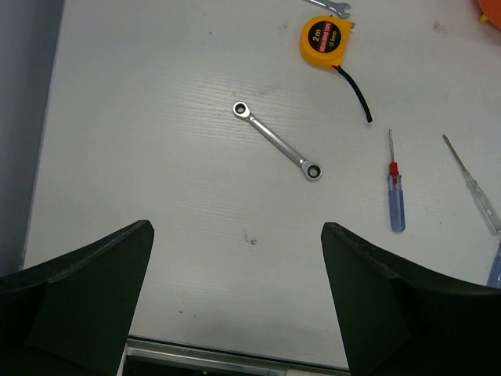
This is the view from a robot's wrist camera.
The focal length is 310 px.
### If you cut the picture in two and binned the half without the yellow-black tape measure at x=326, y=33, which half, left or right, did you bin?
left

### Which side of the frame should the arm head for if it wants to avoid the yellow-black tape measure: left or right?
left

